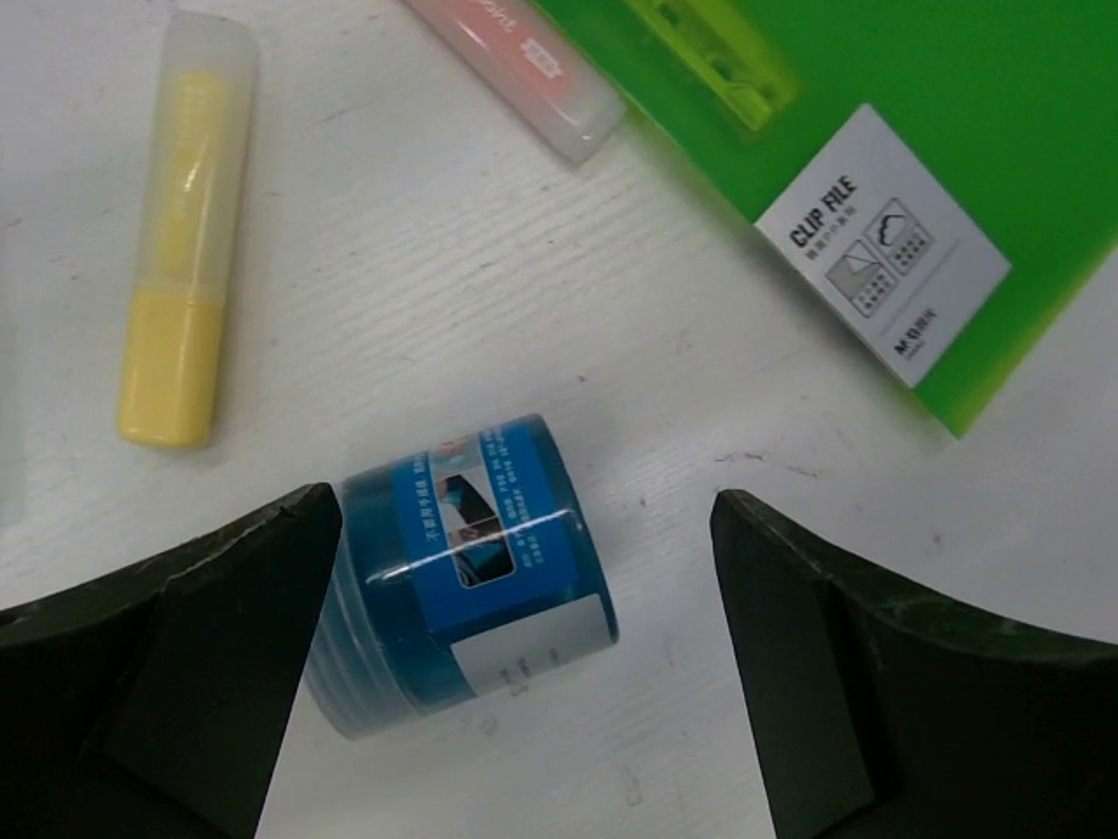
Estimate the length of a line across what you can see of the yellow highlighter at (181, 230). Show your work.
Real size ~ 2.3 cm
Endpoints: (144, 226), (234, 237)
Size in the image = sqrt((234 - 144)**2 + (237 - 226)**2) = 91 px
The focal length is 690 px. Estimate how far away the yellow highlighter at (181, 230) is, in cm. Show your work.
Distance from the camera = focal length * real size / size in the image = 690 * 2.3 / 91 = 17.4 cm
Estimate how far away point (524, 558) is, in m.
0.152
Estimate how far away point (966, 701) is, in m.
0.058
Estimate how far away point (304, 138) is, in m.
0.199
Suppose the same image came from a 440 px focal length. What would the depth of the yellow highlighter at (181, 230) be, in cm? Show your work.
Distance from the camera = focal length * real size / size in the image = 440 * 2.3 / 91 = 11.1 cm
